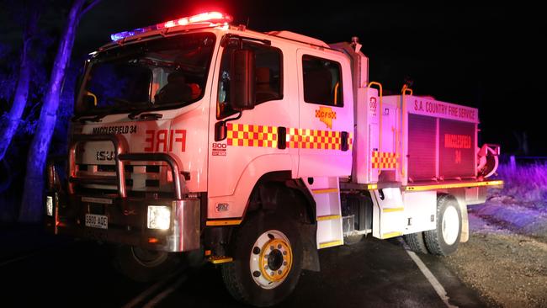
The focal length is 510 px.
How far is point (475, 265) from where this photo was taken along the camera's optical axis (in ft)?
25.2

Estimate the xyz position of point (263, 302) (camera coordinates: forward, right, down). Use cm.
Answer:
(545, -10, 158)

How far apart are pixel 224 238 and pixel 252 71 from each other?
5.63 feet

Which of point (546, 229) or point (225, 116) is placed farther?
point (546, 229)

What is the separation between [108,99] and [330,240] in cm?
310

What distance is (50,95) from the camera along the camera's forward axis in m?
12.0

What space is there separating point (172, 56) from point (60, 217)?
2.20m

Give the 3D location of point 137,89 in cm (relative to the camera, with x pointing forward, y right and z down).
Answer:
(629, -167, -79)

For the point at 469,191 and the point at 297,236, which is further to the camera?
the point at 469,191

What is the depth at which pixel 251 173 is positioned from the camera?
539cm

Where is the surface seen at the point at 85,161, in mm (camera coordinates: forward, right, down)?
(5648, -2072, 88)

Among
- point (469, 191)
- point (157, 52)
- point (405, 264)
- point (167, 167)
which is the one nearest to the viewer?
point (167, 167)

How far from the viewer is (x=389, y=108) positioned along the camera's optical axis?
24.4 feet

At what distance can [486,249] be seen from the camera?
350 inches

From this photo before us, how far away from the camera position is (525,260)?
7992mm

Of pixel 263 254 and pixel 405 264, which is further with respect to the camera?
pixel 405 264

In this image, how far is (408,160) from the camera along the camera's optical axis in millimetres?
7695

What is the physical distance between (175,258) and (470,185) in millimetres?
5315

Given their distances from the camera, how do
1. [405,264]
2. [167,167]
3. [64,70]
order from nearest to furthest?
1. [167,167]
2. [405,264]
3. [64,70]

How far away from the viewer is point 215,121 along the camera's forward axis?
16.6 feet

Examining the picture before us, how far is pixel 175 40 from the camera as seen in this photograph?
5445 millimetres

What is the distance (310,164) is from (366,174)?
1.21 m

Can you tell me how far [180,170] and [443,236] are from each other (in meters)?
5.34
